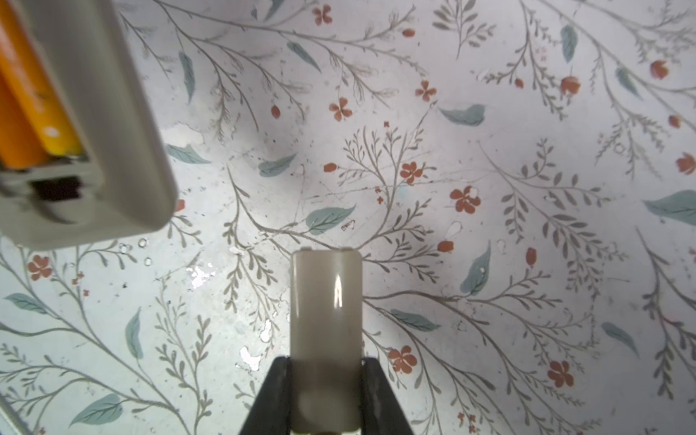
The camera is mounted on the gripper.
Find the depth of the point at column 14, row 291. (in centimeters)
The camera sees the point at column 14, row 291 at a depth of 16.1 cm.

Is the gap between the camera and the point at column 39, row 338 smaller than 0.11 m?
no

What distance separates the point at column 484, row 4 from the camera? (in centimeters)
Along the camera's viewing axis, the point at column 484, row 4 is 18.7 cm out.

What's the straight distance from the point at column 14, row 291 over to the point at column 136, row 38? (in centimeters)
Taking depth into account, the point at column 14, row 291 and the point at column 136, row 38 are 17.5 cm apart.

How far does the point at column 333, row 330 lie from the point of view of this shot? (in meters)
The camera is separated from the point at column 333, row 330 by 0.086 m.

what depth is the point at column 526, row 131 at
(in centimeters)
From the viewpoint of this photo, the point at column 526, row 131 is 18.0 cm away.

